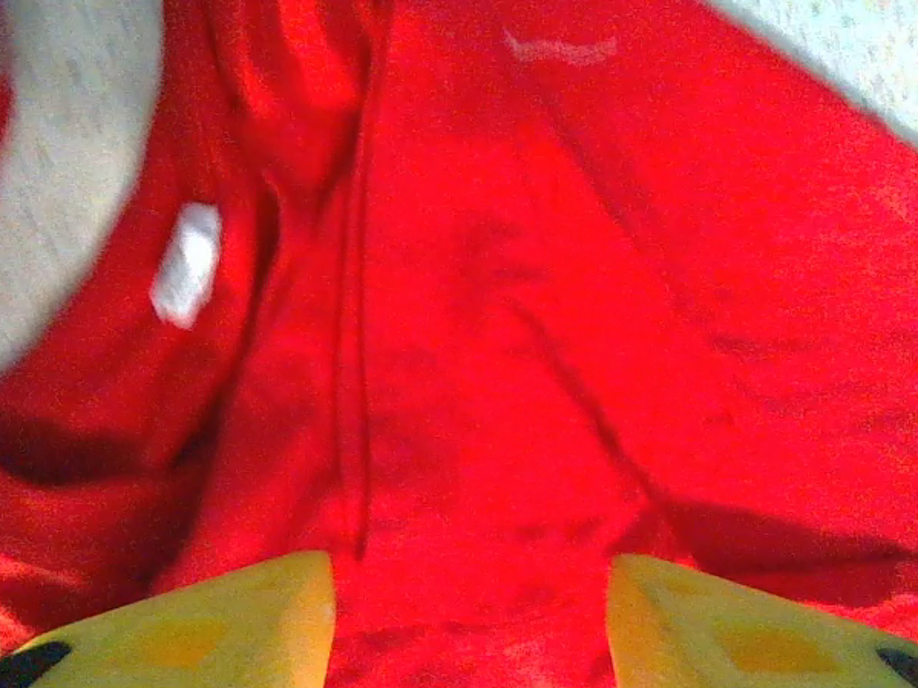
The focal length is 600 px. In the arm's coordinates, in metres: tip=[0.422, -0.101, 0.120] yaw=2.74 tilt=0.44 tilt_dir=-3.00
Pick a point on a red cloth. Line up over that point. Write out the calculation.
Red cloth: pixel (581, 287)
Where the gripper would land: (353, 406)
Error right in the image: about 0.079 m
Error up in the image: about 0.032 m
Image right, in the arm's axes = (cos(yaw), sin(yaw)) = (cos(2.74), sin(2.74)) = (-0.920, 0.391)
Image up, in the arm's axes = (-sin(yaw), cos(yaw)) = (-0.391, -0.920)
Move = error right * image right + error up * image up = 0.079 * (-0.920, 0.391) + 0.032 * (-0.391, -0.920) = (-0.085, 0.001) m
Target = tip + move = (0.422, -0.101) + (-0.085, 0.001) = (0.337, -0.100) m
Length of the move = sqrt((-0.085)^2 + 0.001^2) = 0.085 m
Lined up already (within 0.02 m)? 0.085 >= 0.02, so no
